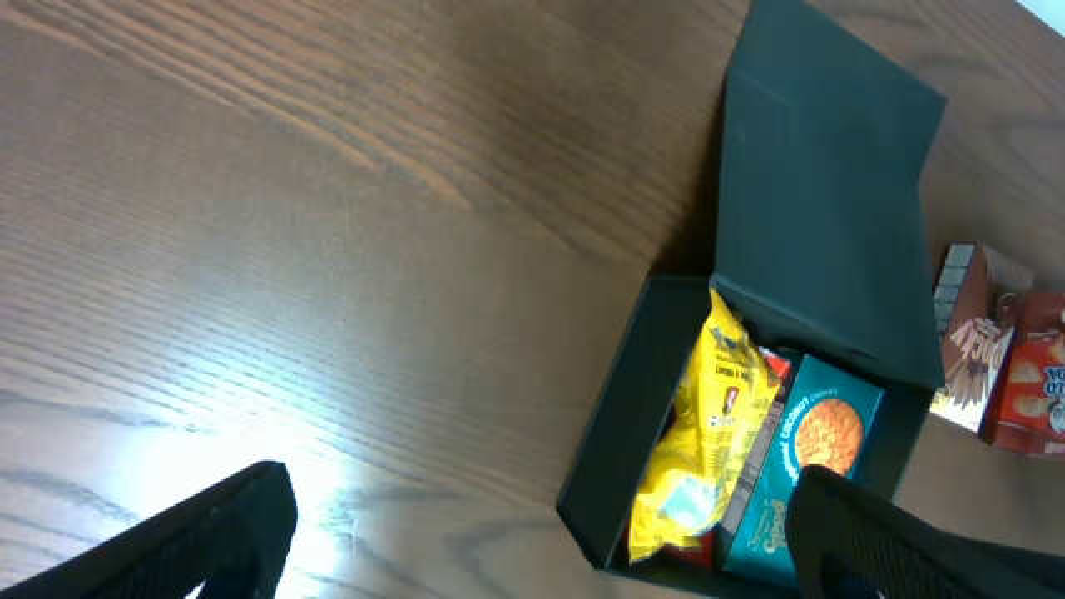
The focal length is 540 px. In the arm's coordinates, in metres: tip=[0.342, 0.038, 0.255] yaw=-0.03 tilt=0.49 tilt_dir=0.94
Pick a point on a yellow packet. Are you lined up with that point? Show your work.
Yellow packet: pixel (729, 383)
Going straight down, the gripper lands at: (415, 330)
Error right in the picture ≈ 0.177 m
Error up in the picture ≈ -0.028 m
Picture right, in the arm's axes = (cos(yaw), sin(yaw)) = (cos(-0.03), sin(-0.03)) = (1.000, -0.030)
Picture up, in the arm's axes = (-sin(yaw), cos(yaw)) = (0.030, 1.000)
Move = error right × picture right + error up × picture up = 0.177 × (1.000, -0.030) + (-0.028) × (0.030, 1.000) = (0.176, -0.033) m
Goal = tip + move = (0.342, 0.038) + (0.176, -0.033) = (0.518, 0.005) m
Distance to move = √(0.176² + (-0.033)²) = 0.179 m
Lined up (within 0.02 m)? 0.179 ≥ 0.02, so no
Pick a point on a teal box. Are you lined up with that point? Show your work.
Teal box: pixel (834, 401)
Going straight down, the gripper lands at: (415, 330)
Error right in the picture ≈ 0.287 m
Error up in the picture ≈ -0.052 m
Picture right, in the arm's axes = (cos(yaw), sin(yaw)) = (cos(-0.03), sin(-0.03)) = (1.000, -0.030)
Picture up, in the arm's axes = (-sin(yaw), cos(yaw)) = (0.030, 1.000)
Move = error right × picture right + error up × picture up = 0.287 × (1.000, -0.030) + (-0.052) × (0.030, 1.000) = (0.285, -0.061) m
Goal = tip + move = (0.342, 0.038) + (0.285, -0.061) = (0.627, -0.023) m
Distance to move = √(0.285² + (-0.061)²) = 0.291 m
Lined up (within 0.02 m)? 0.291 ≥ 0.02, so no
